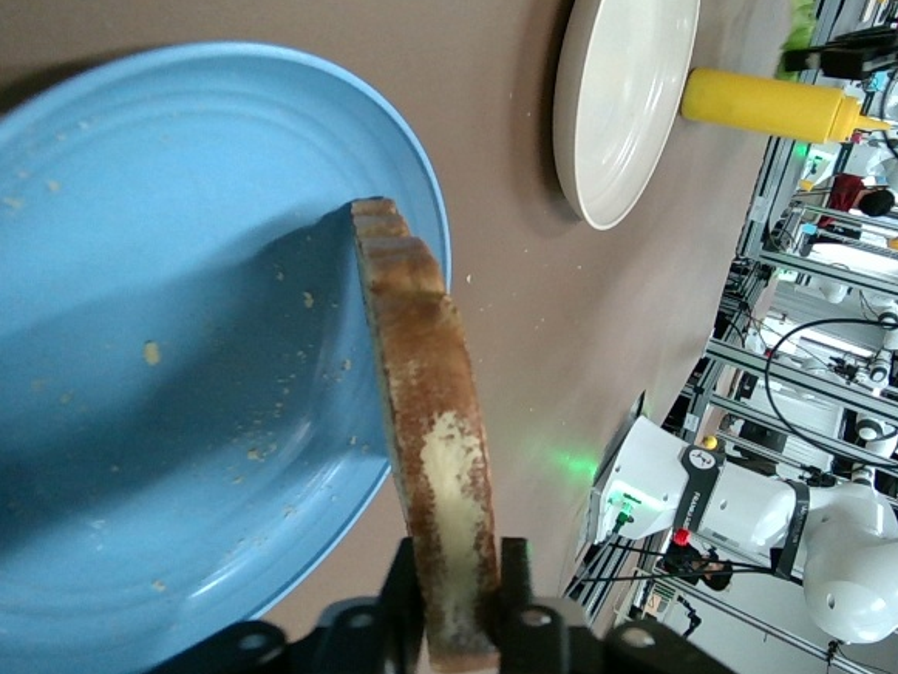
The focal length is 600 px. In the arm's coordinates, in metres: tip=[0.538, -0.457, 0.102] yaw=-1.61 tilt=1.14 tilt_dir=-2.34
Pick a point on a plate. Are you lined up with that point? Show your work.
Plate: pixel (193, 438)
Spot straight below the gripper: (219, 429)
Offset right in the image: about -0.008 m
Offset up in the image: about 0.005 m
Image right, in the arm's axes = (cos(yaw), sin(yaw)) = (cos(-1.61), sin(-1.61)) = (-0.039, -0.999)
Image up, in the arm's axes = (-sin(yaw), cos(yaw)) = (0.999, -0.039)
Move = offset right * image right + offset up * image up = -0.008 * (-0.039, -0.999) + 0.005 * (0.999, -0.039) = (0.005, 0.008) m
Goal = tip + move = (0.538, -0.457) + (0.005, 0.008) = (0.543, -0.449) m
Length of the move = sqrt(0.005^2 + 0.008^2) = 0.009 m
Lined up (within 0.02 m)? 0.009 < 0.02, so yes
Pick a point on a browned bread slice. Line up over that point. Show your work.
Browned bread slice: pixel (435, 427)
Spot straight below the gripper: (219, 429)
Offset right in the image: about -0.003 m
Offset up in the image: about 0.064 m
Image right, in the arm's axes = (cos(yaw), sin(yaw)) = (cos(-1.61), sin(-1.61)) = (-0.039, -0.999)
Image up, in the arm's axes = (-sin(yaw), cos(yaw)) = (0.999, -0.039)
Move = offset right * image right + offset up * image up = -0.003 * (-0.039, -0.999) + 0.064 * (0.999, -0.039) = (0.064, 0.001) m
Goal = tip + move = (0.538, -0.457) + (0.064, 0.001) = (0.602, -0.456) m
Length of the move = sqrt(0.064^2 + 0.001^2) = 0.064 m
Already lined up (within 0.02 m)? 0.064 >= 0.02, so no
